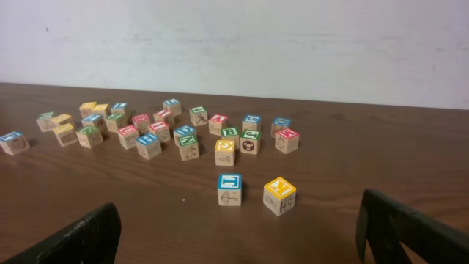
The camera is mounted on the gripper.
The side-to-side move that centers the gripper on the cube at pixel (279, 195) is 0.057 m right.
